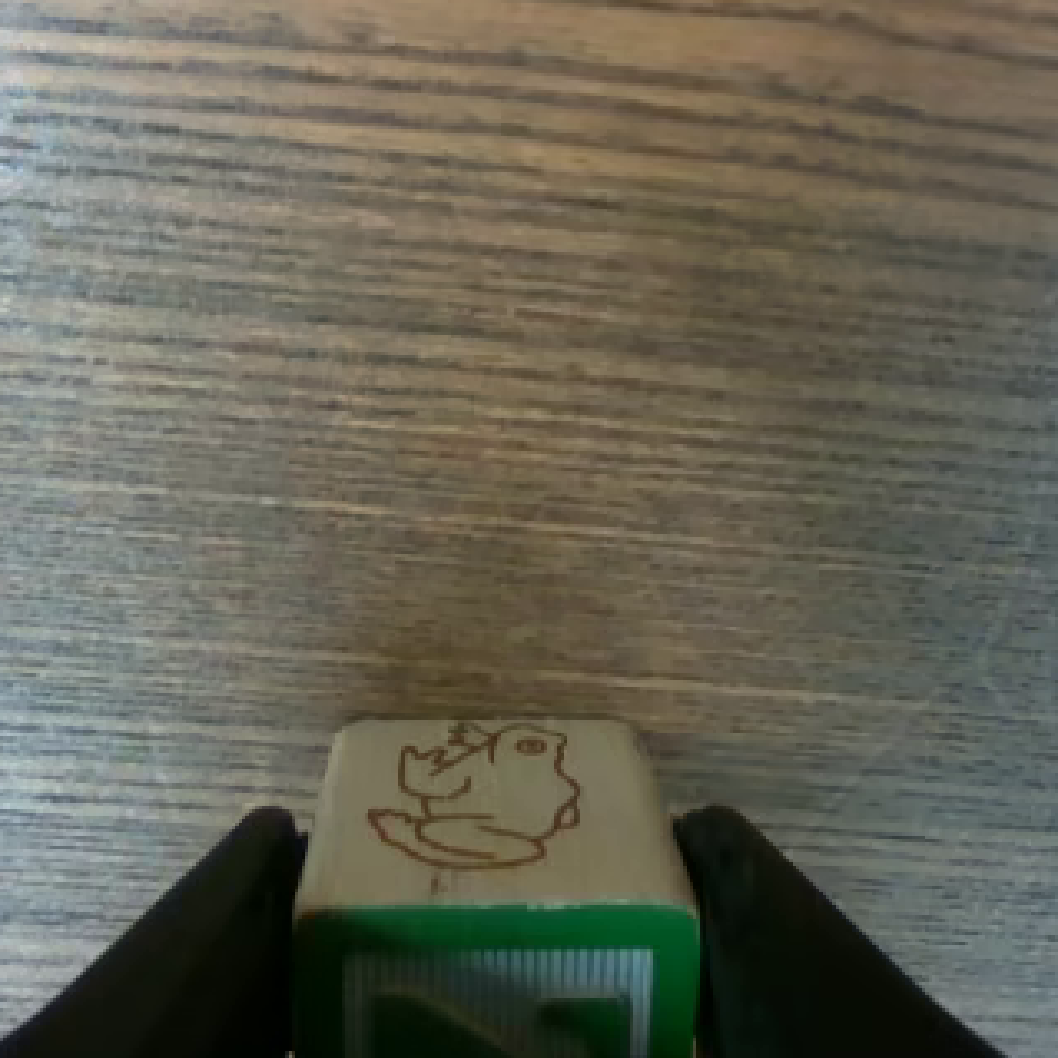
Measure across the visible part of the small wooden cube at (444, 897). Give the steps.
Physical size ≈ 2.8 cm
Edges: (296, 897), (691, 897)
Size in pixels = 691 − 296 = 395 px
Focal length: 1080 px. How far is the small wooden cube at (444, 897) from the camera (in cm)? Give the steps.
Depth = focal length × physical size ÷ size in pixels = 1080 × 2.8 ÷ 395 = 7.7 cm
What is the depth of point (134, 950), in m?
0.07
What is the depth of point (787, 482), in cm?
10.1
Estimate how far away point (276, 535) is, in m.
0.10
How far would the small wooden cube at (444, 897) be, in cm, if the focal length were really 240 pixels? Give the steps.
Depth = focal length × physical size ÷ size in pixels = 240 × 2.8 ÷ 395 = 1.7 cm
